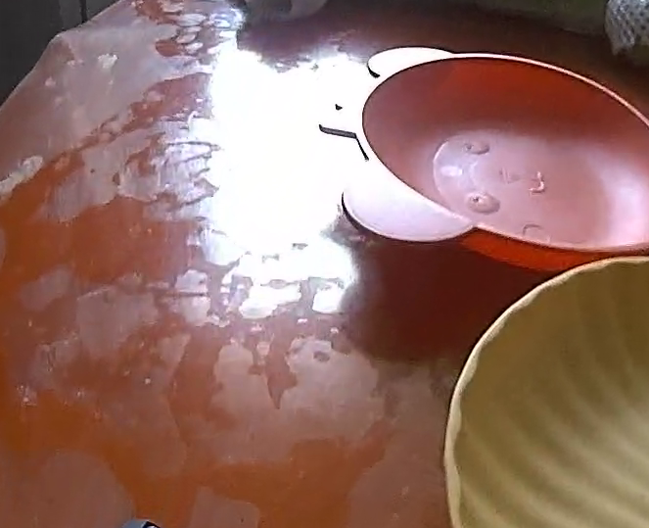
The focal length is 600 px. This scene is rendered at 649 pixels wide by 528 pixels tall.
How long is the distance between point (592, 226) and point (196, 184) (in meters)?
0.159

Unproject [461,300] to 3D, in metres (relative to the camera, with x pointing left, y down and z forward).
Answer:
(-0.044, 0.012, 0.191)

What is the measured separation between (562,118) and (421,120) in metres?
0.070

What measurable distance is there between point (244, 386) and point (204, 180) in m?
0.109

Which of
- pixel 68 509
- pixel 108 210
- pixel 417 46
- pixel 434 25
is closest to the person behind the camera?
pixel 68 509

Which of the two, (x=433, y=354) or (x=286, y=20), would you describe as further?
(x=286, y=20)

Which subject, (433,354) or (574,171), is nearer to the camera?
(433,354)

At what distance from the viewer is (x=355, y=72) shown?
331 millimetres

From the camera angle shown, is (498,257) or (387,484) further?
(498,257)

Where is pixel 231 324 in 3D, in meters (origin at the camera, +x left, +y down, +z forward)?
(0.029, 0.018, 0.184)

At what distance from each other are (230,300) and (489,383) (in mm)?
91

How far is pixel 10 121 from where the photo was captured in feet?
0.999

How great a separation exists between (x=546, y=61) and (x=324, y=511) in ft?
1.086

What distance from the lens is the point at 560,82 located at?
0.272m

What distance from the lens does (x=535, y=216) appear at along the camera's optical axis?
0.726ft

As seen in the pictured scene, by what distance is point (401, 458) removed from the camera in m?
0.147

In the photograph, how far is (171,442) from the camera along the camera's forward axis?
0.499ft

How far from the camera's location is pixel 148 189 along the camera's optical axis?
0.243m

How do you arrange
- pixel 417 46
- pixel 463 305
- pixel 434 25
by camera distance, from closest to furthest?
pixel 463 305, pixel 417 46, pixel 434 25

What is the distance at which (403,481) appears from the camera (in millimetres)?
142

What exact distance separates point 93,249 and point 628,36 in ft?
1.138

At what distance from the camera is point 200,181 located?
0.245 meters

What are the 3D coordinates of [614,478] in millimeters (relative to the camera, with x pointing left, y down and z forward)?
(-73, 54, 133)
